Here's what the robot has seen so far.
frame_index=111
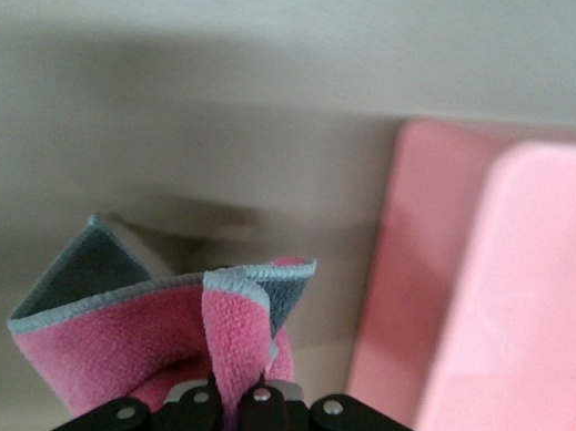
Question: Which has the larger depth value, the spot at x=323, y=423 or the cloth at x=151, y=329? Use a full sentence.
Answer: Between the spot at x=323, y=423 and the cloth at x=151, y=329, the one lying at greater depth is the cloth at x=151, y=329.

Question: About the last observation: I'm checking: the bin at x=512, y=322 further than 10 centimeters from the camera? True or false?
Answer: true

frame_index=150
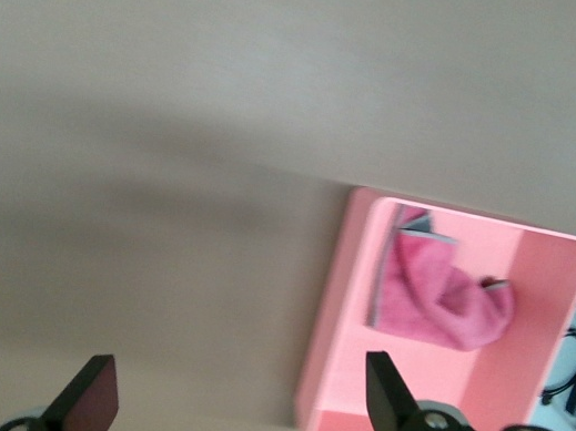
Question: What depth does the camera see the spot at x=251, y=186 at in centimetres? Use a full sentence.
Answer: The spot at x=251, y=186 has a depth from the camera of 49.3 centimeters.

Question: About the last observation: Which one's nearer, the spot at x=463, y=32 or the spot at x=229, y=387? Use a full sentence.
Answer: Comparing the spot at x=463, y=32 and the spot at x=229, y=387, the smaller distance from the camera belongs to the spot at x=463, y=32.

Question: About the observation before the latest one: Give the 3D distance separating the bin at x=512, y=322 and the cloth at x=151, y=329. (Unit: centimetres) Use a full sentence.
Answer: Taking depth into account, the bin at x=512, y=322 and the cloth at x=151, y=329 are 28.0 centimeters apart.

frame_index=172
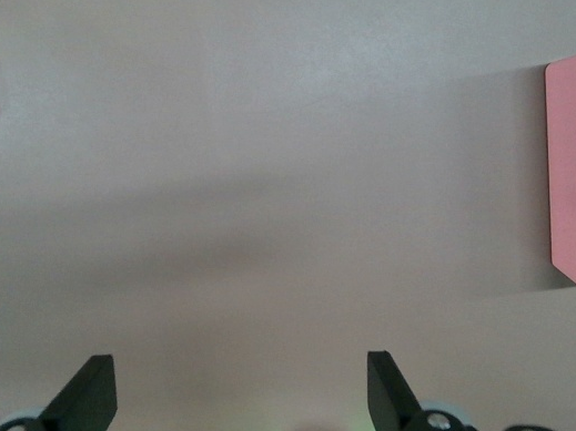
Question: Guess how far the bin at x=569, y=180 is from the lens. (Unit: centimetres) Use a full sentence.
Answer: The z-distance from the camera to the bin at x=569, y=180 is 59.1 centimeters.

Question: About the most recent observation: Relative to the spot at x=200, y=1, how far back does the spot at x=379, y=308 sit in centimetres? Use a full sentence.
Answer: The spot at x=379, y=308 is farther from the camera than the spot at x=200, y=1 by 10.2 centimeters.

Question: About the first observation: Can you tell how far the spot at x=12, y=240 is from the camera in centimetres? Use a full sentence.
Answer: The spot at x=12, y=240 appears at a camera distance of 24.5 centimeters.

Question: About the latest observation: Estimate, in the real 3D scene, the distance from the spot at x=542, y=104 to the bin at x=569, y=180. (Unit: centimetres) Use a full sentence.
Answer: The bin at x=569, y=180 lies at a distance from the spot at x=542, y=104 of about 11.5 centimeters.

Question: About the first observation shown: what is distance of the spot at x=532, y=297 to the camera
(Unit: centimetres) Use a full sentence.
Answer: The z-distance from the camera to the spot at x=532, y=297 is 32.5 centimeters.

